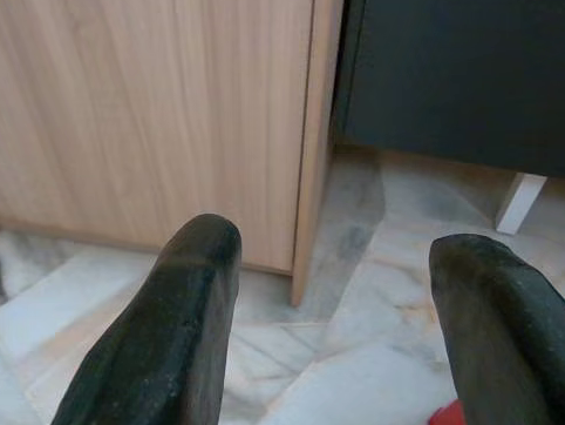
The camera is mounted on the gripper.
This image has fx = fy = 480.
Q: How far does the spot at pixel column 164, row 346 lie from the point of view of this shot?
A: Somewhere near 0.061 meters.
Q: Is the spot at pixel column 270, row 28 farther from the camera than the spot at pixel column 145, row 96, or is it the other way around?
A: The spot at pixel column 145, row 96, it's more distant.
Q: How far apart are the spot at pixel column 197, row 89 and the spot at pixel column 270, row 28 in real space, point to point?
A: Just about 0.116 meters.
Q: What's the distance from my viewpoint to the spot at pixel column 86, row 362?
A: 0.063 meters from the camera.
